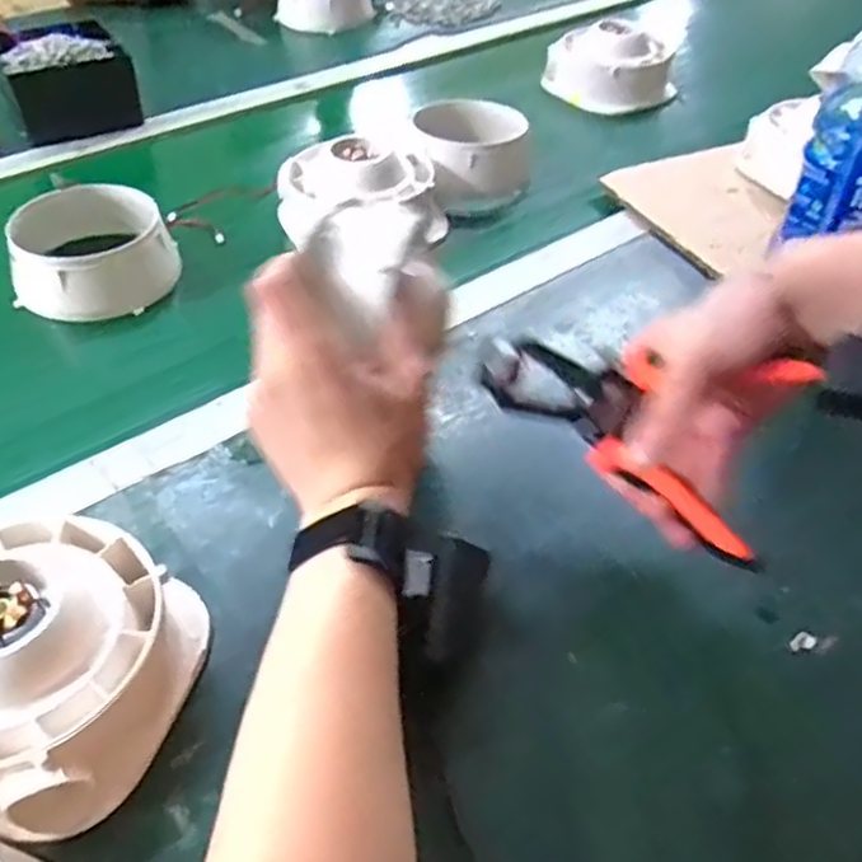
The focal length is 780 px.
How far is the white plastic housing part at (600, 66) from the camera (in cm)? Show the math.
Opposite edges: (540, 83), (673, 83)
True span ≈ 15.3 cm
Span in pixels = 673 - 540 = 133 px
Distance = focal length · true span / span in pixels = 780 · 15.3 / 133 = 89.7 cm
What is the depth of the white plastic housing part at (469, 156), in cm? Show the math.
Opposite edges: (411, 127), (530, 127)
True span ≈ 11.5 cm
Span in pixels = 530 - 411 = 119 px
Distance = focal length · true span / span in pixels = 780 · 11.5 / 119 = 75.4 cm
